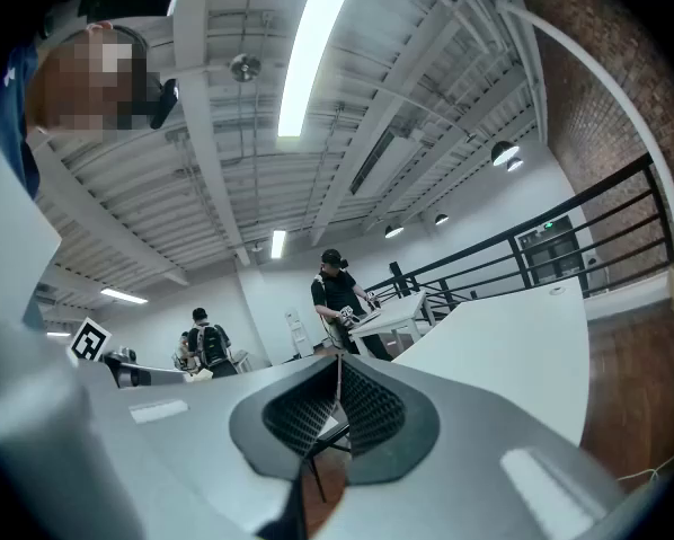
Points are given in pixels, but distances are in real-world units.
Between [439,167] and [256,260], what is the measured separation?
5.267 metres

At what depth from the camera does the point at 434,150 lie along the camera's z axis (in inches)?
103.55

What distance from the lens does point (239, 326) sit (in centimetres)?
374.2

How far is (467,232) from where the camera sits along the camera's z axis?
472.0 centimetres

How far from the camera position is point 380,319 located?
1.336 m

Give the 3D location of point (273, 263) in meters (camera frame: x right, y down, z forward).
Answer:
(-1.693, -0.181, 4.377)

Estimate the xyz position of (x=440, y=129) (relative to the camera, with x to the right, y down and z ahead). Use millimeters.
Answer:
(1789, -2498, 2185)

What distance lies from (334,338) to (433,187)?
5.256 meters

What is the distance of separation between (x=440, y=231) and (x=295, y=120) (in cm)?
604.7

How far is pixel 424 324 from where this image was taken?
2410mm

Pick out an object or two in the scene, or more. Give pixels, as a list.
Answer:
- table (502, 350)

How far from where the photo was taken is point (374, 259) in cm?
522.8

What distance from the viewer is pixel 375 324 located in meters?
1.274

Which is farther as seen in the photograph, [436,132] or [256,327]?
[256,327]

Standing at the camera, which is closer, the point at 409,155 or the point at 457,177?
the point at 409,155

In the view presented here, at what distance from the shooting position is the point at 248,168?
188.7cm

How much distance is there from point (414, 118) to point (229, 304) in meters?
5.157
